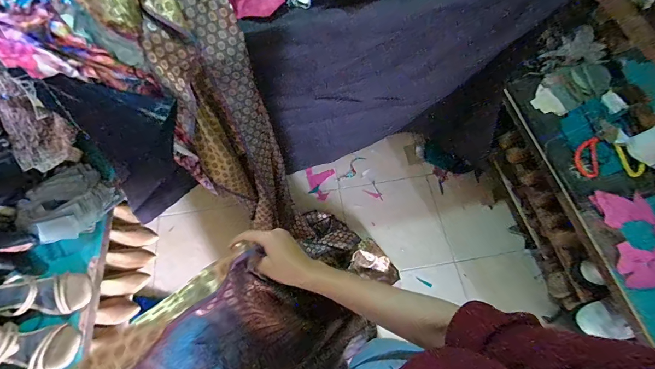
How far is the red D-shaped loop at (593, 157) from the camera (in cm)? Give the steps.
Endpoints: (592, 137), (591, 178)
Physical size ≈ 10.2 cm
Size in the image = √((592 − 591)² + (178 − 137)²) = 41 px
Focal length ≈ 340 px
Depth = focal length × physical size ÷ size in the image = 340 × 10.2 ÷ 41 = 84.6 cm
